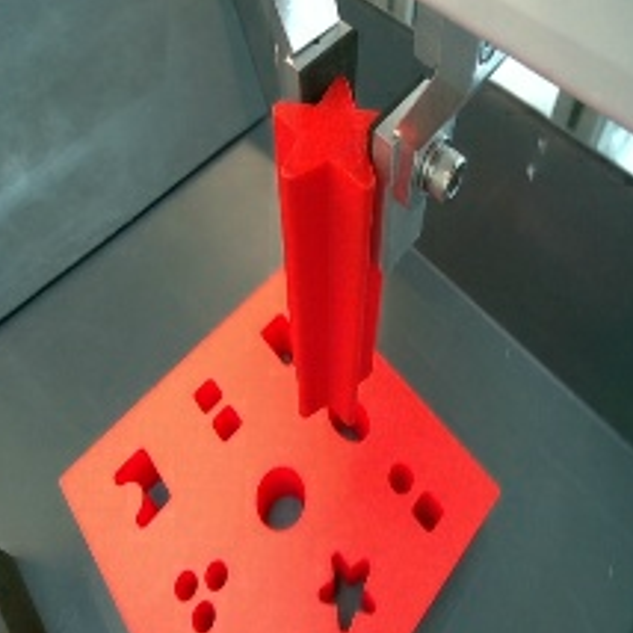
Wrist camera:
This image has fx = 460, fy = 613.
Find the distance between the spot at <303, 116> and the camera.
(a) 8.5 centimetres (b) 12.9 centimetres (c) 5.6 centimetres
(b) 12.9 centimetres
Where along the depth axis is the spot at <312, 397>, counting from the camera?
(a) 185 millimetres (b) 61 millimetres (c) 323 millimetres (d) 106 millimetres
(a) 185 millimetres
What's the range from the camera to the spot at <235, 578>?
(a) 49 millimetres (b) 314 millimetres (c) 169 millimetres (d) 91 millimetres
(b) 314 millimetres
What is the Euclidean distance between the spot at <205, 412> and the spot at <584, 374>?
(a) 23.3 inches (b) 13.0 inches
(b) 13.0 inches
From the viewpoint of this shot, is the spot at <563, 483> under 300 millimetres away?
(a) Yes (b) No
(b) No
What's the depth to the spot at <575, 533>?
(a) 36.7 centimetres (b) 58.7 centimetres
(a) 36.7 centimetres
